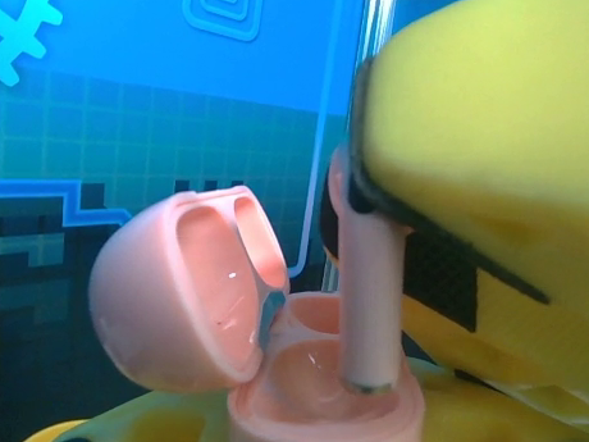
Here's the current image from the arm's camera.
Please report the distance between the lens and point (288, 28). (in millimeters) approx. 684 mm
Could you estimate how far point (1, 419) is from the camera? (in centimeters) approx. 53.3 cm
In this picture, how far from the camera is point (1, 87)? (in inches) approx. 18.3 in
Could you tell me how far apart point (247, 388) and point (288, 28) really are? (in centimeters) approx. 68.5 cm
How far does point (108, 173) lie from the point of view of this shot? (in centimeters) approx. 55.4 cm
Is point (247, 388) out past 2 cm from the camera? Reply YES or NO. YES
